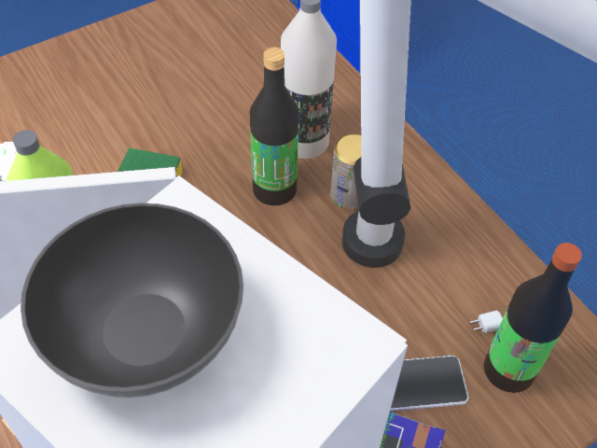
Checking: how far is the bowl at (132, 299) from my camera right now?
0.66 metres
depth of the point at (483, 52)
2.52 metres
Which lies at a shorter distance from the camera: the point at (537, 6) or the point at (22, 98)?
the point at (537, 6)
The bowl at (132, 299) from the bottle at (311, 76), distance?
0.69 metres
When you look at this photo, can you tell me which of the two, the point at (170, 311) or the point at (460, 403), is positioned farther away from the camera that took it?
the point at (460, 403)
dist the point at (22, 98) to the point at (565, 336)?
1.04 metres
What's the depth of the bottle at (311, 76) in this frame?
1.26 metres
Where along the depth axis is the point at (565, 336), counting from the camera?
1.22 metres
